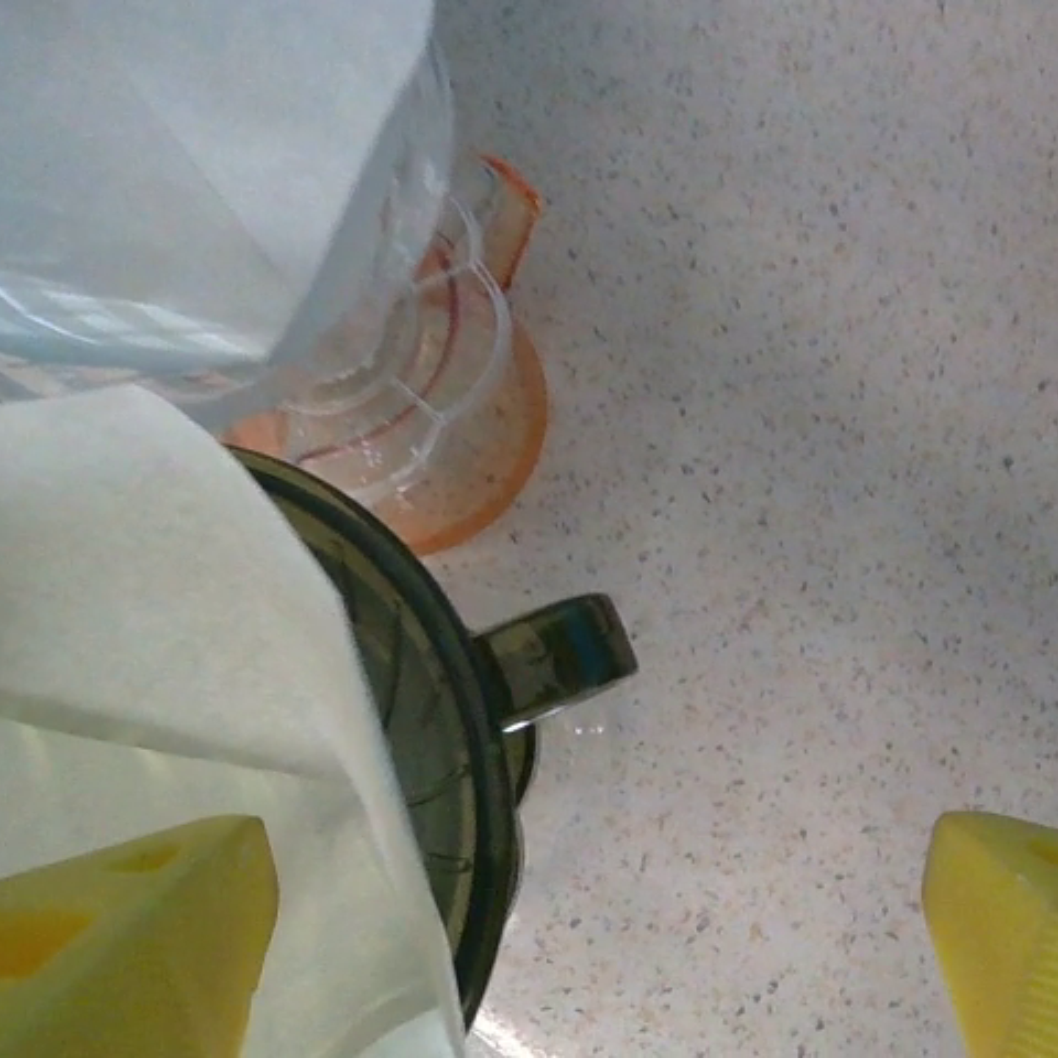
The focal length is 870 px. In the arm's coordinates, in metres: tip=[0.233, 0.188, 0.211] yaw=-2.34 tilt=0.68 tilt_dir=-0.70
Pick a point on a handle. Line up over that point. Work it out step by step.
Handle: at (565, 651)
Spot straight below the gripper: (627, 769)
Error right in the image ≈ -0.006 m
Error up in the image ≈ 0.025 m
Image right, in the arm's axes = (cos(yaw), sin(yaw)) = (cos(-2.34), sin(-2.34)) = (-0.696, -0.718)
Image up, in the arm's axes = (-sin(yaw), cos(yaw)) = (0.718, -0.696)
Move = error right × image right + error up × image up = -0.006 × (-0.696, -0.718) + 0.025 × (0.718, -0.696) = (0.022, -0.013) m
New position = tip + move = (0.233, 0.188) + (0.022, -0.013) = (0.255, 0.175) m
Distance to move = √(0.022² + (-0.013)²) = 0.026 m
Lined up before the move (within 0.02 m)? 0.026 ≥ 0.02, so no
